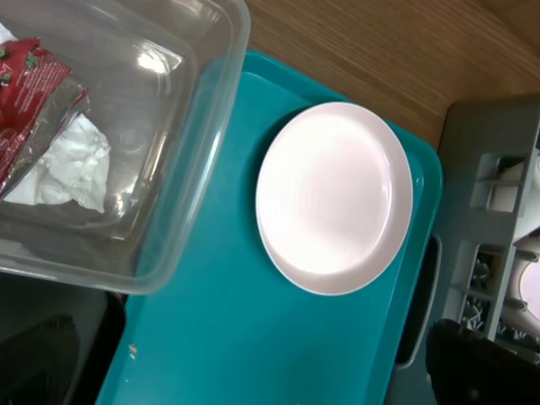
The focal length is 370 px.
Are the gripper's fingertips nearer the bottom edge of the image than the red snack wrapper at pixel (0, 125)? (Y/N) Y
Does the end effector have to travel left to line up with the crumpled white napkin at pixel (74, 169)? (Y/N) Y
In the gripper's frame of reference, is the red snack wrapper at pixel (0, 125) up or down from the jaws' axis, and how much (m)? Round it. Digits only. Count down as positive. -0.02
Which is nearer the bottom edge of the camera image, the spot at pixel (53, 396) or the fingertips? the spot at pixel (53, 396)
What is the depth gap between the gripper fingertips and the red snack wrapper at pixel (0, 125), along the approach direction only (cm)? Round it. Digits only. 13
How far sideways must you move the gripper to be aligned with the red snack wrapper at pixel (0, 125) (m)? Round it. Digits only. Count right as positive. -0.14
